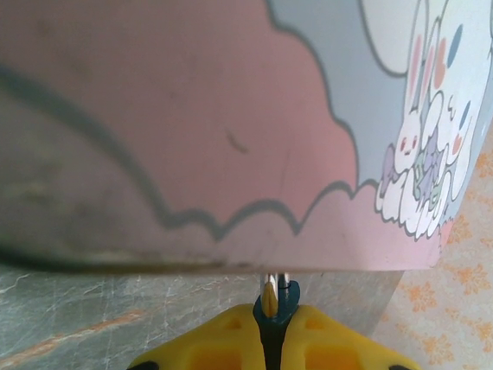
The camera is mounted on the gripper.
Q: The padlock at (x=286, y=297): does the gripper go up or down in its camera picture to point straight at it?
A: up
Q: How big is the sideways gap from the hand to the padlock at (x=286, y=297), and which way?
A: 0.3 centimetres to the right
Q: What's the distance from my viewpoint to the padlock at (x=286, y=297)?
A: approximately 8.5 centimetres
